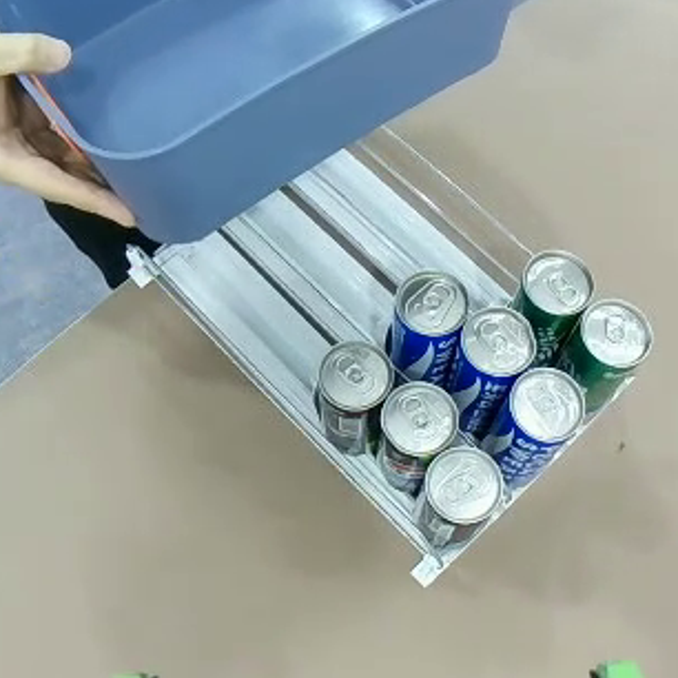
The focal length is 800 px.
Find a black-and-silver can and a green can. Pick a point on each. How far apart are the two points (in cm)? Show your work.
Black-and-silver can: pixel (357, 375), depth ≈ 53.9 cm
Green can: pixel (612, 340), depth ≈ 53.3 cm
Difference across the image ≈ 17.8 cm
Depth difference = 53.9 - 53.3 = 0.6 cm
Total distance = sqrt(difference across the image^2 + depth difference^2) = sqrt(17.8^2 + 0.6^2) = 17.8 cm
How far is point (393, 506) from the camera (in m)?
0.634
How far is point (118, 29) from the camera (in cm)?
47.9
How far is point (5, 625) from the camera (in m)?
0.599
